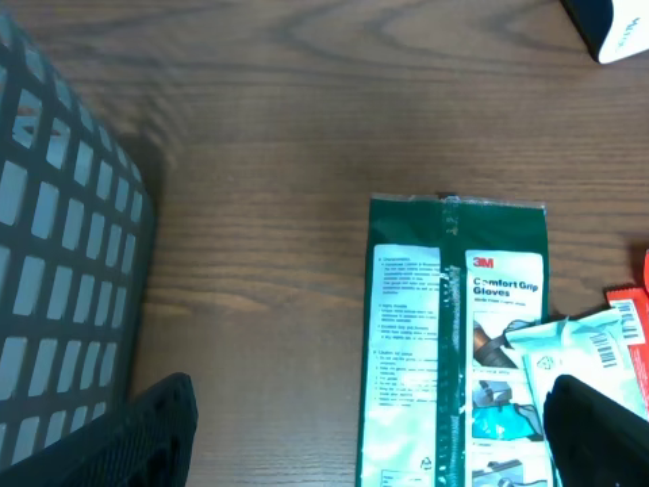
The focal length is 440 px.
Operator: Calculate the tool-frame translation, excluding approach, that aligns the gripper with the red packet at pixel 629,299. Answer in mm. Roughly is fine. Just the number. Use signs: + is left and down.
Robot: [-194, 107]
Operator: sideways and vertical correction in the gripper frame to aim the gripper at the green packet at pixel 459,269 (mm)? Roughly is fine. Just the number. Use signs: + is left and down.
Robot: [-69, 91]
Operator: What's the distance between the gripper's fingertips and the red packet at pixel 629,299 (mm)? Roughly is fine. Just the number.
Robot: 299
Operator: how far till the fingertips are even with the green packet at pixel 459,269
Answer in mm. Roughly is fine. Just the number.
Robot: 218
